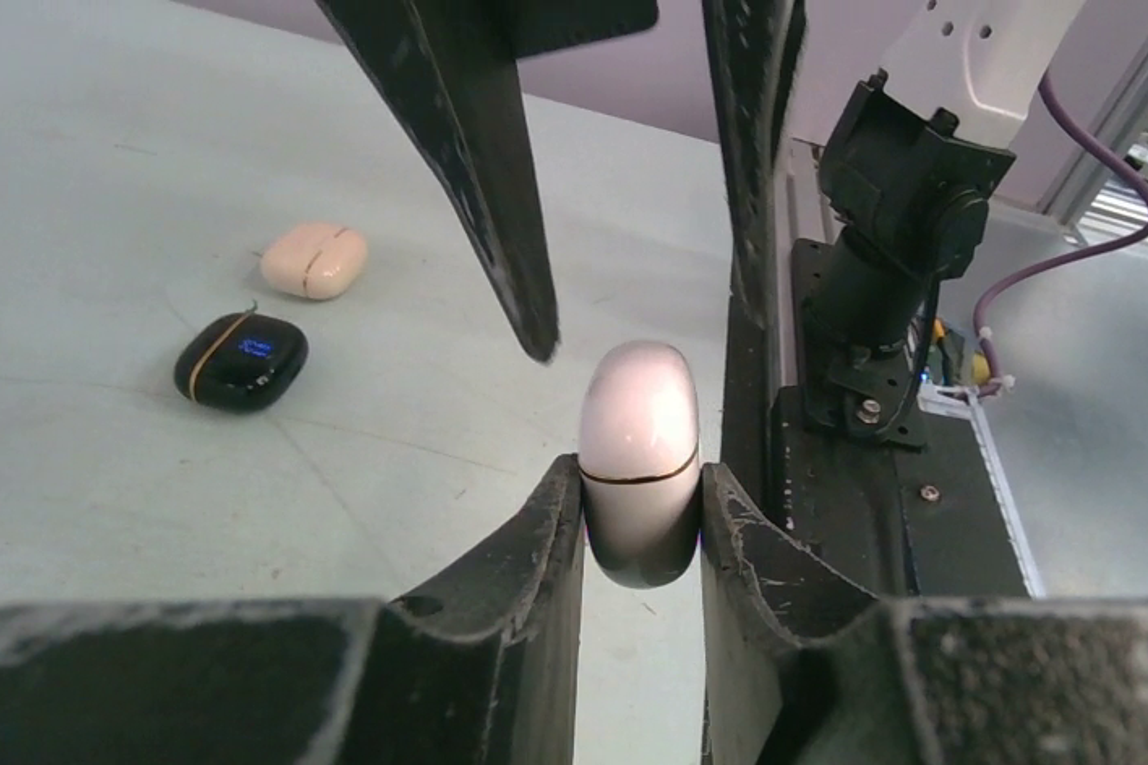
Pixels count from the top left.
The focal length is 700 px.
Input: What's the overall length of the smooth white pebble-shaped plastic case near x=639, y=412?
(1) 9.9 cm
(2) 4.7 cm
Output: (2)
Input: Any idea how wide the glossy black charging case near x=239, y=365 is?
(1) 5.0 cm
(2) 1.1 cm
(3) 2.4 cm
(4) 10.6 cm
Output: (1)
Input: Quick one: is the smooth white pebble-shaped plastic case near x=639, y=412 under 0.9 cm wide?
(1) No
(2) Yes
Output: (1)
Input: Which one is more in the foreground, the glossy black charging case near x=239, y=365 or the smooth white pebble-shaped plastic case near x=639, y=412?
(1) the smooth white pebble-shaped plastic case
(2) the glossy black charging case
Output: (1)
